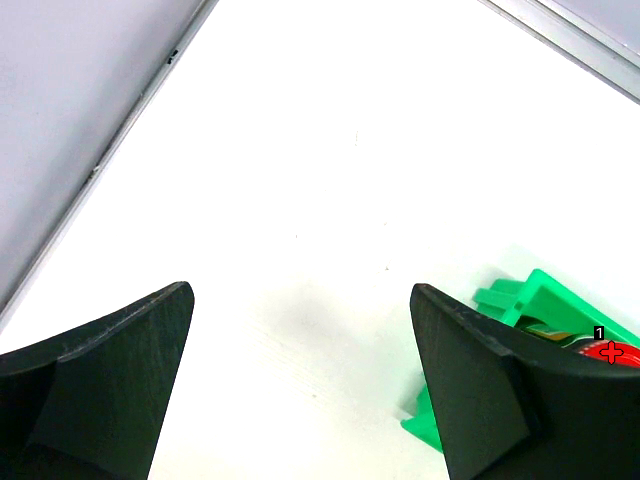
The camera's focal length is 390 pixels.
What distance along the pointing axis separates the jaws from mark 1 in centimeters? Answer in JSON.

{"result_cm": 2.5}

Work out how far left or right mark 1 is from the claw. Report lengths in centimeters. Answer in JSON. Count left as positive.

{"left_cm": -19.7}

